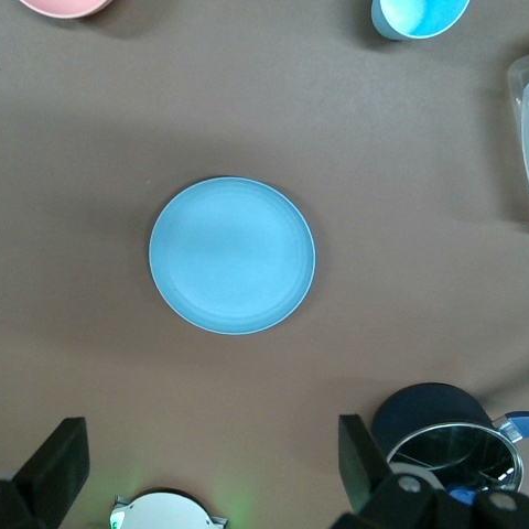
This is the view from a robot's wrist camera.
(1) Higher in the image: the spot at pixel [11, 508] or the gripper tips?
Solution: The gripper tips.
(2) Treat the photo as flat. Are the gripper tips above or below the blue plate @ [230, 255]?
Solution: Below.
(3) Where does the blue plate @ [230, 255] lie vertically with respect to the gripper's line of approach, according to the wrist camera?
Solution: Up by 3.1 cm.
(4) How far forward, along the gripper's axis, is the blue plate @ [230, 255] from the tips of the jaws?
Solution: 36.9 cm.
